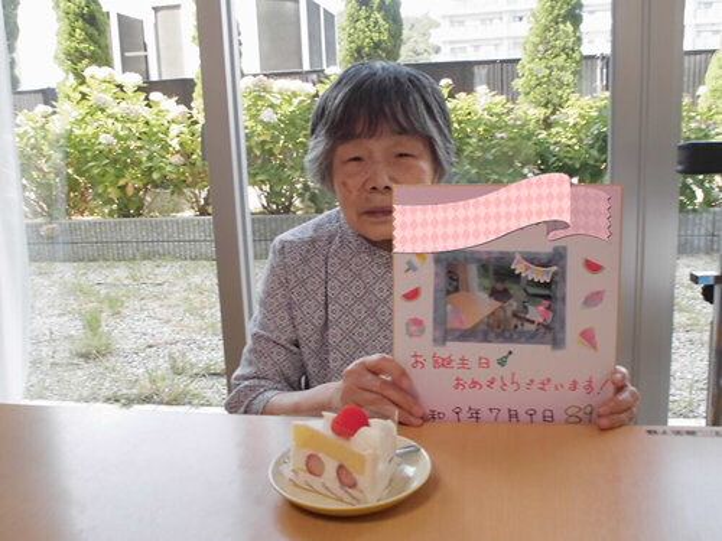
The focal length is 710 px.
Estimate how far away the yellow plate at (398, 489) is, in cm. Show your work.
Opposite edges: (268, 478), (429, 477)
Real span ≈ 14.5 cm
Apparent span = √((429 - 268)² + (478 - 477)²) = 161 px
Distance = focal length × real span / apparent span = 710 × 14.5 / 161 = 63.9 cm
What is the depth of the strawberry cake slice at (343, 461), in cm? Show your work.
Opposite edges: (290, 454), (395, 454)
Real span ≈ 9.5 cm
Apparent span = 395 - 290 = 105 px
Distance = focal length × real span / apparent span = 710 × 9.5 / 105 = 64.2 cm
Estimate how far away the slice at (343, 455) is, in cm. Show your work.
Opposite edges: (289, 455), (395, 455)
Real span ≈ 9.5 cm
Apparent span = 395 - 289 = 106 px
Distance = focal length × real span / apparent span = 710 × 9.5 / 106 = 63.6 cm
